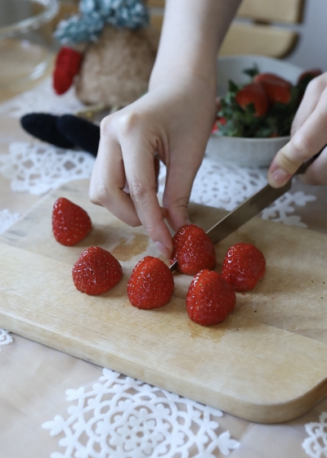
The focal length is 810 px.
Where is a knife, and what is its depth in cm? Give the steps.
Pixel: (249, 208)
Opposite edges: (169, 267), (323, 148)
Span in pixels = √((323 - 169)² + (267 - 148)²) = 195 px
True span ≈ 14.0 cm
Distance = focal length · true span / span in pixels = 810 · 14.0 / 195 = 58.2 cm
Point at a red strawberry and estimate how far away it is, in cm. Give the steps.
Pixel: (209, 298)
Opposite edges: (208, 325), (211, 271)
Span in pixels = √((211 - 208)² + (325 - 271)²) = 54 px
True span ≈ 3.4 cm
Distance = focal length · true span / span in pixels = 810 · 3.4 / 54 = 51.0 cm
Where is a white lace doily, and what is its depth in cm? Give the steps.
Pixel: (239, 190)
Opposite edges: (160, 168), (314, 199)
Span in pixels = √((314 - 160)² + (199 - 168)²) = 157 px
True span ≈ 12.7 cm
Distance = focal length · true span / span in pixels = 810 · 12.7 / 157 = 65.5 cm
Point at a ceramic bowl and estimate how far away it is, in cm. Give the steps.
Pixel: (240, 144)
Opposite edges: (240, 164), (256, 56)
Span in pixels = √((256 - 240)² + (164 - 56)²) = 109 px
True span ≈ 9.0 cm
Distance = focal length · true span / span in pixels = 810 · 9.0 / 109 = 66.9 cm
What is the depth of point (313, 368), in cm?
48.0
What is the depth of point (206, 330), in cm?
50.6
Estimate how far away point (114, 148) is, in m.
0.563
